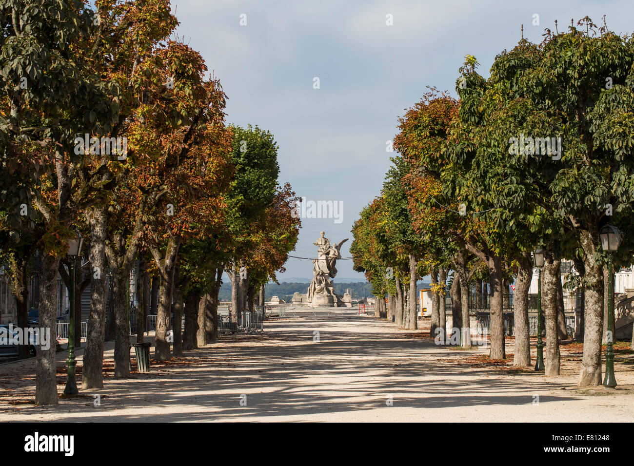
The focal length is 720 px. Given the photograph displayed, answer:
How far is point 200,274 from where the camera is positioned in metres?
28.6

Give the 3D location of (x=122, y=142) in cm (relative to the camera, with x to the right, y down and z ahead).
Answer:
(-446, -208, 1658)

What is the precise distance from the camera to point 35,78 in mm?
11875

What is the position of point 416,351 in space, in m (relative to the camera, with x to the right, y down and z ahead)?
(4.30, 5.15, 31.41)

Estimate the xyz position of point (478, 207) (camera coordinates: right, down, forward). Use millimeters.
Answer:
(3860, -613, 17344)

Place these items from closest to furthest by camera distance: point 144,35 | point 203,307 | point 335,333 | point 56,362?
point 144,35 < point 56,362 < point 203,307 < point 335,333

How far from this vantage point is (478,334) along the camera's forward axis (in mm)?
40062

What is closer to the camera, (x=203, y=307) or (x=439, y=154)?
(x=439, y=154)

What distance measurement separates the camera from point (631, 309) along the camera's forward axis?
120 feet

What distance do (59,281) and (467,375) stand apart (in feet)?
142

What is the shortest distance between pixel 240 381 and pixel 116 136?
718 centimetres

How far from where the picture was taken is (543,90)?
1656cm

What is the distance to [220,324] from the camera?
158 feet

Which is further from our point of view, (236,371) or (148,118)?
(236,371)

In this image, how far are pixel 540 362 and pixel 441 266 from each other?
13.9 meters

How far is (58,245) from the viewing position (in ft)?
44.6

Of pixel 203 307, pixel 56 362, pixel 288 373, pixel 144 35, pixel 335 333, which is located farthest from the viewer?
pixel 335 333

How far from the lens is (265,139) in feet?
129

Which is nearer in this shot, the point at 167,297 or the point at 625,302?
the point at 167,297

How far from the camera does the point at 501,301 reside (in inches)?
977

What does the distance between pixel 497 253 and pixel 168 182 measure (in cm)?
910

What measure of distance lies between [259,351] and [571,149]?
760 inches

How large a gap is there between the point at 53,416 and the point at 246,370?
33.6ft
